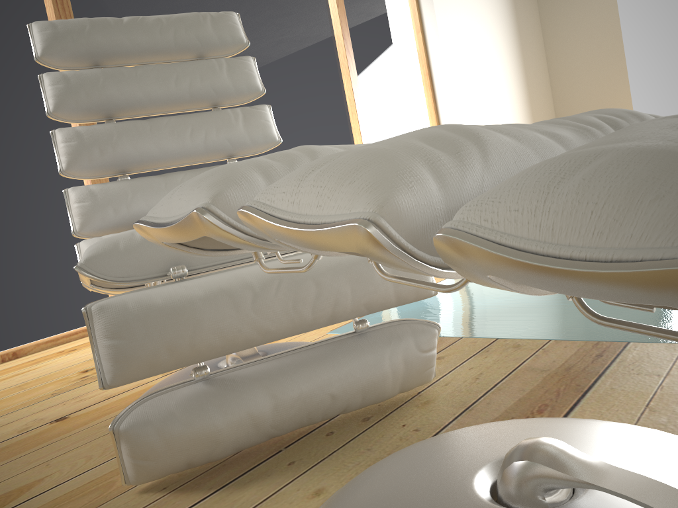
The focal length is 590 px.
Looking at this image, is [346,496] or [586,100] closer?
[346,496]

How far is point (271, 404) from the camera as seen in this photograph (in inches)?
35.8

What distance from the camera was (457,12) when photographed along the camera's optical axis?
4738mm

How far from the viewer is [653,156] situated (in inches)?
9.2

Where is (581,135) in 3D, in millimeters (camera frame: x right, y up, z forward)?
(203, 85, 492)

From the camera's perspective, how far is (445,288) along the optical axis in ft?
1.32

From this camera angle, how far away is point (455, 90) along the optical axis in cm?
460

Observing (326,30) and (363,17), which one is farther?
(363,17)

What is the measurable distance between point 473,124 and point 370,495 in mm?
4411

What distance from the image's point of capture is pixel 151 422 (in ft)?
2.78

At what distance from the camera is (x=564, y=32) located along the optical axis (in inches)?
232

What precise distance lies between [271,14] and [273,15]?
0.02 meters

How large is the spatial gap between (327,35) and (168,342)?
3.26 metres

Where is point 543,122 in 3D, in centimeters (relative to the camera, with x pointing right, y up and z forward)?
(18, 10, 53)

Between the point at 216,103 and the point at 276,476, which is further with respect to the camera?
the point at 216,103

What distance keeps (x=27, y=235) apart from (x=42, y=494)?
1.60 m

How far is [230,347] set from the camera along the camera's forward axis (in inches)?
34.3

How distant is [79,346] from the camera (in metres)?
2.21

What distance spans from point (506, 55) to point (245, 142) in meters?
4.41

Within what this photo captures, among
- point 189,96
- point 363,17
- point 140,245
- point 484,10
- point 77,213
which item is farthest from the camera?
point 484,10

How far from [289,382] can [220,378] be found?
0.11m

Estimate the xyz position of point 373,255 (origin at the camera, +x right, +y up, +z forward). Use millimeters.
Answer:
(19, -10, 319)

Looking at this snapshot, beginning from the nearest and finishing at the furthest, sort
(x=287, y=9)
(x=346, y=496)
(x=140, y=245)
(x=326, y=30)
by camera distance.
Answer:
(x=346, y=496) → (x=140, y=245) → (x=287, y=9) → (x=326, y=30)
